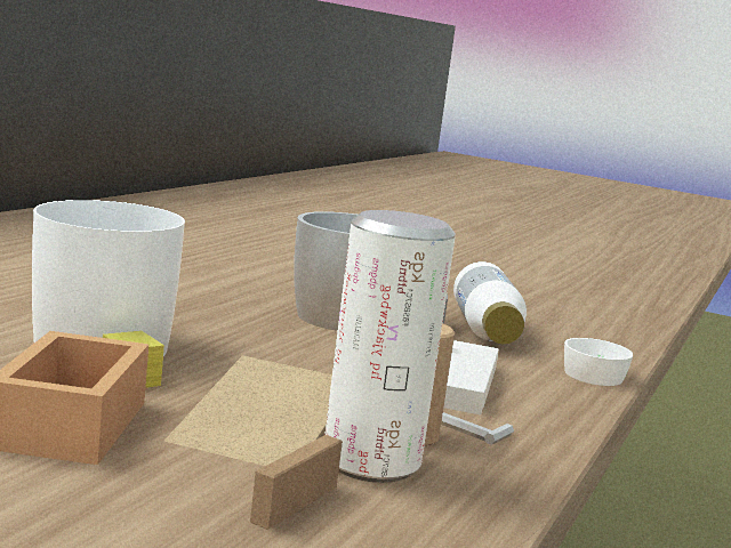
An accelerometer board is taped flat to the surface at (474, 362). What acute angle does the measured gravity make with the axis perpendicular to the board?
0 degrees
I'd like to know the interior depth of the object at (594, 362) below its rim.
0.6in
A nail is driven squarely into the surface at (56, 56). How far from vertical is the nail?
90 degrees
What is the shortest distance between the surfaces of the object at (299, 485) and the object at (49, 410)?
3.6in
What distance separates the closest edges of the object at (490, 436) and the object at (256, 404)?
1.4in
